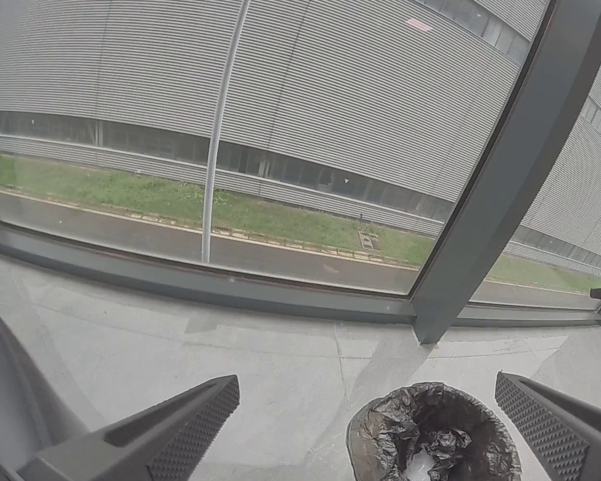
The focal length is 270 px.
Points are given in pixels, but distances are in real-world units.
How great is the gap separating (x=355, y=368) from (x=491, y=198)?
54.2 centimetres

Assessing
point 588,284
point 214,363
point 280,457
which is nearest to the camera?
point 280,457

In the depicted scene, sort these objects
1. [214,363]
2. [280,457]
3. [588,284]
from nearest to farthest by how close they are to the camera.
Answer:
[280,457] < [214,363] < [588,284]

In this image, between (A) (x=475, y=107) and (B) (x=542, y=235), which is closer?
(A) (x=475, y=107)

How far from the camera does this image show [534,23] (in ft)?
1.245

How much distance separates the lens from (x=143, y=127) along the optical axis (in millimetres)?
544

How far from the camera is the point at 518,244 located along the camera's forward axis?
2.369ft

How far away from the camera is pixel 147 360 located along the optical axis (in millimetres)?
548

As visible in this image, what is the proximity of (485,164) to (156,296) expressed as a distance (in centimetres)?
92.0

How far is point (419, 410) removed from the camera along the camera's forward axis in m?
0.349

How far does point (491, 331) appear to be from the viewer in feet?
2.709

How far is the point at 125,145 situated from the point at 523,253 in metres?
1.215

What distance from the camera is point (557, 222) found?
677 mm

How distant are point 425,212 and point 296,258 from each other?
372mm

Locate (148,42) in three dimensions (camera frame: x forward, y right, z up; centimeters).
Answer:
(45.3, -32.6, 38.6)

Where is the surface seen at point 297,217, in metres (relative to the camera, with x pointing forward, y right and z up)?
(0.675, -0.009, 0.055)

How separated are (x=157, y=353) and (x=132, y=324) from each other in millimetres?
105

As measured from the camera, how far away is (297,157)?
23.14 inches

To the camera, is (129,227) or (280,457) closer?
(280,457)

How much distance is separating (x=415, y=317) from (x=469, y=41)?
76.8 centimetres

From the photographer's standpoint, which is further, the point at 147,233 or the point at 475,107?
the point at 147,233

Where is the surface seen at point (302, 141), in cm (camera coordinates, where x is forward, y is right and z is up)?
(56.9, 0.0, 21.0)

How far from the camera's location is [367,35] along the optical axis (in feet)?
1.460
